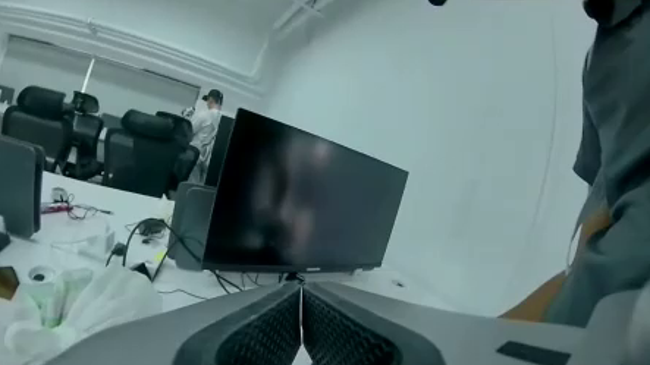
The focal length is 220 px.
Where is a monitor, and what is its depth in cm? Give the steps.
Position in the image: (300, 203)
Edges: (287, 270), (324, 139)
Size in the image = √((324 − 287)² + (270 − 139)²) = 136 px
True size ≈ 35.6 cm
Depth = focal length × true size ÷ size in the image = 220 × 35.6 ÷ 136 = 57.6 cm
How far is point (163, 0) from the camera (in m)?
2.18
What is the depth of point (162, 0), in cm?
217.0
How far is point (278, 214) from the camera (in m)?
0.52
